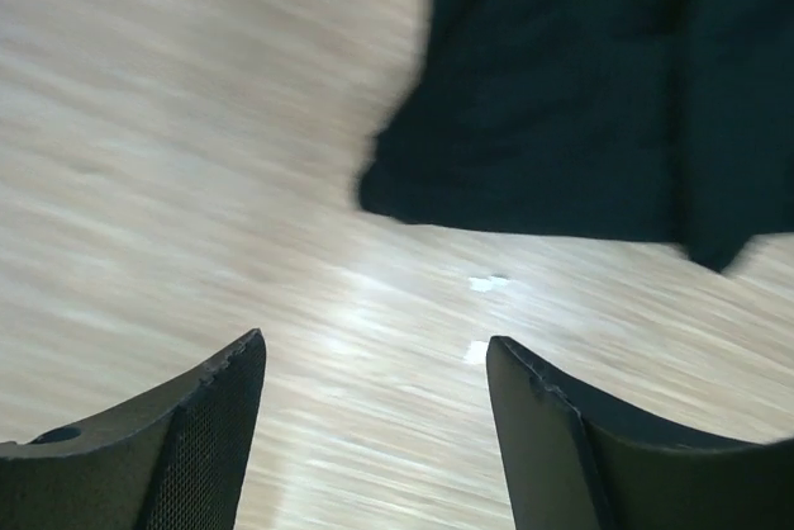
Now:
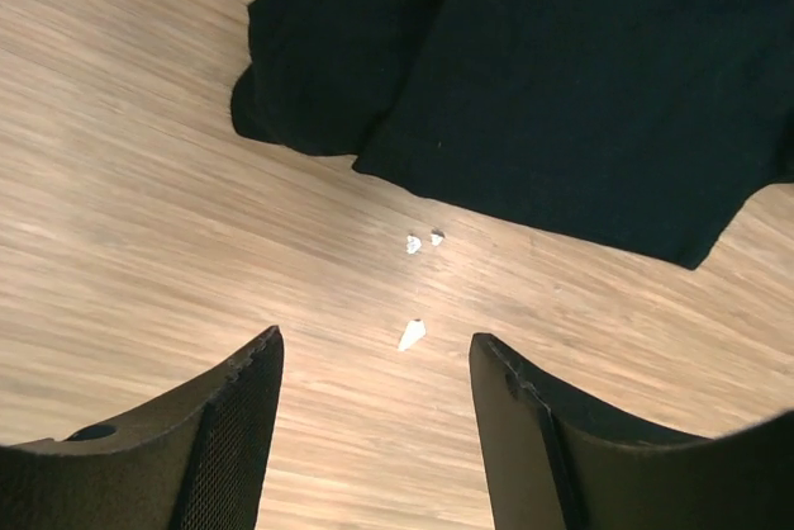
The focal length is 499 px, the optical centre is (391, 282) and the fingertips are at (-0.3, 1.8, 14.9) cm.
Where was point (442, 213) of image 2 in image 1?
[502, 261]
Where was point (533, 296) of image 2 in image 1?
[581, 325]
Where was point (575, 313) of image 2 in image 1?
[618, 340]
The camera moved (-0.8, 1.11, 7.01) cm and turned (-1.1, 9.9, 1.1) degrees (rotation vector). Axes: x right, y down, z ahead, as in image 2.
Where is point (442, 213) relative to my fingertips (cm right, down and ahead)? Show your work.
Match in image 1: (502, 261)
Lens distortion: small
Without the rotation = (502, 261) rotated by (1.1, -9.9, -1.1) degrees = (414, 251)
Shift in y = 251 - 213 = 38 px
Pixels from centre = 251 - 282 = -31 px
Depth = (focal length × move down - pixels from centre × move ahead) / shift = (499 × 1.11 - (-31) × 7.01) / 38 = (553.89 - (-217.31)) / 38 = 771.2 / 38 = 20.3 cm
Right of the camera = (x - centre x) × depth / focal length = (442 - 391) × 20.3 / 499 = 2.1 cm
Down from the camera = (y - centre y) × depth / focal length = (213 - 282) × 20.3 / 499 = -2.8 cm
From the fingertips = (right, down, depth) - fingertips = (2.1, -2.8, 20.3) - (-0.3, 1.8, 14.9) = (2.4, -4.6, 5.4) cm
Between the fingers? no
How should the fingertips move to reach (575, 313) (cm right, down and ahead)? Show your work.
Match in image 1: (618, 340)
Lens distortion: small
Without the rotation = (618, 340) rotated by (1.1, -9.9, -1.1) degrees = (521, 324)
Shift in x = 521 - 575 = -54 px
Pixels from centre = 521 - 391 = 130 px
Depth = (focal length × move right - pixels from centre × move ahead) / shift = (499 × (-0.8) - 130 × 7.01) / (-54) = (-399.2 - 911.3) / (-54) = -1310.5 / (-54) = 24.3 cm
Right of the camera = (x - centre x) × depth / focal length = (575 - 391) × 24.3 / 499 = 9.0 cm
Down from the camera = (y - centre y) × depth / focal length = (313 - 282) × 24.3 / 499 = 1.5 cm
From the fingertips = (right, down, depth) - fingertips = (9.0, 1.5, 24.3) - (-0.3, 1.8, 14.9) = (9.3, -0.3, 9.4) cm
Between the fingers? no
